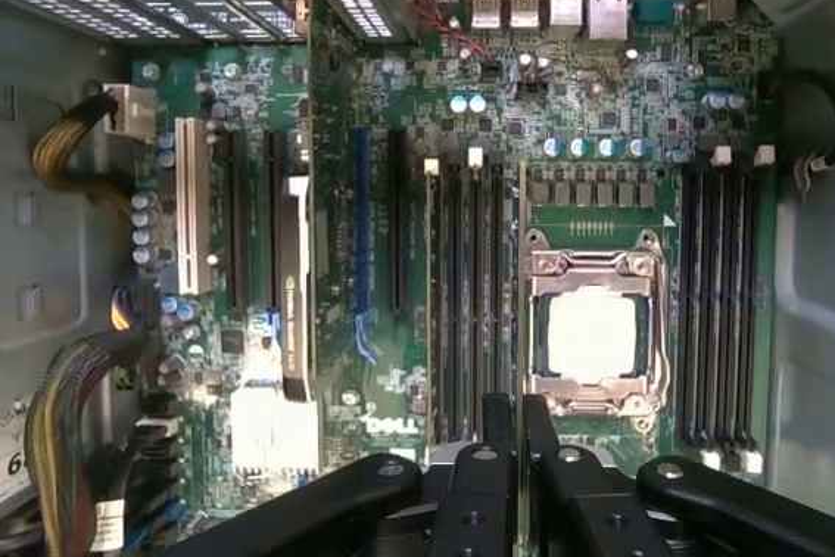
Please check if the CPU socket's width goes beyond 10 cm.
[A] Yes [B] No
Answer: [B] No
Distance of the CPU socket @ 597,304 relative to the motherboard @ 388,235?
[A] 17 cm [B] 11 cm
Answer: [B] 11 cm
What is the depth value of the CPU socket?
[A] 46 cm [B] 28 cm
Answer: [B] 28 cm
Who's farther from the camera here, the green circuit board @ 332,95 or the motherboard @ 388,235?
[A] the motherboard [B] the green circuit board
Answer: [A] the motherboard
